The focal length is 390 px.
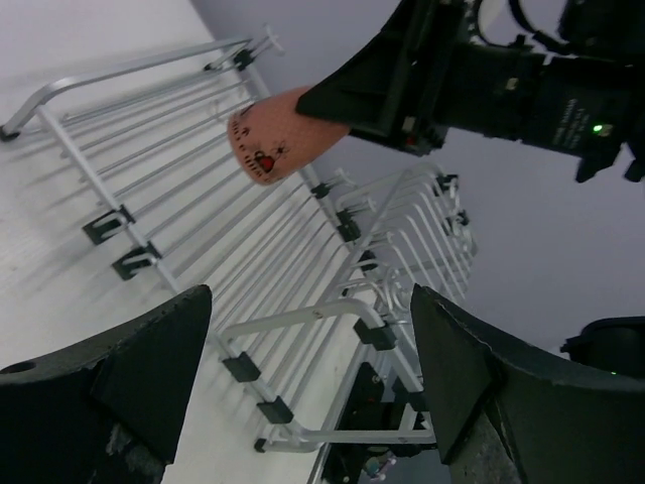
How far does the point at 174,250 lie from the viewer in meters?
0.445

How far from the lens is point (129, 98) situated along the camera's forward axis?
1.463ft

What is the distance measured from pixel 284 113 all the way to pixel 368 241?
0.152m

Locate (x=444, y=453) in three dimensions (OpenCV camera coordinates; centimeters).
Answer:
(3.2, 5.7, 10.6)

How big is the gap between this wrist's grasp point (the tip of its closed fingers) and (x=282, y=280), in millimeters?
437

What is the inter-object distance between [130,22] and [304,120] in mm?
337

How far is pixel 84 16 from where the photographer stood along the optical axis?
42.8 centimetres

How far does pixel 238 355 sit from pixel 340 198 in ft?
0.980

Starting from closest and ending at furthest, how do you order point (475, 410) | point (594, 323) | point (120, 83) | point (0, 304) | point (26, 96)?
point (475, 410) < point (0, 304) < point (26, 96) < point (594, 323) < point (120, 83)

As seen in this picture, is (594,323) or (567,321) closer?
(594,323)

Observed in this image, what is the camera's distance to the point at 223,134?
1.778 feet

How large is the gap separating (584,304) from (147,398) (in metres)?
0.767

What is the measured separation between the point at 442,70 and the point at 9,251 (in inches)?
14.29

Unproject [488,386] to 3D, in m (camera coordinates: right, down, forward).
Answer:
(0.032, 0.028, 0.078)

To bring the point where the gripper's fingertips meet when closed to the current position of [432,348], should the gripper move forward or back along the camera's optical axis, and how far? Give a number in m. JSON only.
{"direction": "back", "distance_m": 0.031}

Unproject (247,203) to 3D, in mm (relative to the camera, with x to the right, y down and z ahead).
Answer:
(-117, -60, 562)

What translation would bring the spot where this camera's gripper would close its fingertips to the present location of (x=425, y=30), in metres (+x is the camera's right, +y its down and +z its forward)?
(0.068, -0.157, 0.094)

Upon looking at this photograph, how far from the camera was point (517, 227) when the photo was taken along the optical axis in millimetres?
644

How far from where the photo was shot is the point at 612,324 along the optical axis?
0.396m

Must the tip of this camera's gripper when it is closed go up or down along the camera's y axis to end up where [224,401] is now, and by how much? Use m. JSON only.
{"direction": "down", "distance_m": 0.156}

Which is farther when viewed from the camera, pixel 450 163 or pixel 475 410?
pixel 450 163

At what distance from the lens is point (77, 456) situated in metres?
0.069

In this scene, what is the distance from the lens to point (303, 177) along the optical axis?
0.689 m

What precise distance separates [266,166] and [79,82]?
0.576 feet

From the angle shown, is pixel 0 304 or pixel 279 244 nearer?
pixel 0 304

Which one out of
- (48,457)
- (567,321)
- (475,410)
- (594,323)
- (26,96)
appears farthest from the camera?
(567,321)

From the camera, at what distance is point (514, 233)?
0.652 metres
